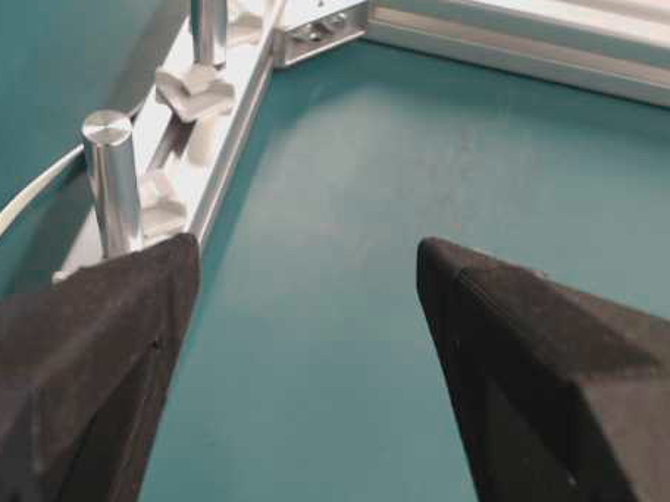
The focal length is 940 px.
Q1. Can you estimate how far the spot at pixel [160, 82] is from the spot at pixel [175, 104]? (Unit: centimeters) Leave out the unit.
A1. 1.0

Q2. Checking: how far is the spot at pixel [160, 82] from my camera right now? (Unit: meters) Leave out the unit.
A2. 0.295

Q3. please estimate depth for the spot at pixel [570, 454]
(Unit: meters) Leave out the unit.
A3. 0.098

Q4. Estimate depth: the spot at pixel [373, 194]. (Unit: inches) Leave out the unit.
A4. 12.6

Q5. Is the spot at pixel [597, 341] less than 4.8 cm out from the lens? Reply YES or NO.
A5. NO

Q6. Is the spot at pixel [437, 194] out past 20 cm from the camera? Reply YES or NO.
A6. YES

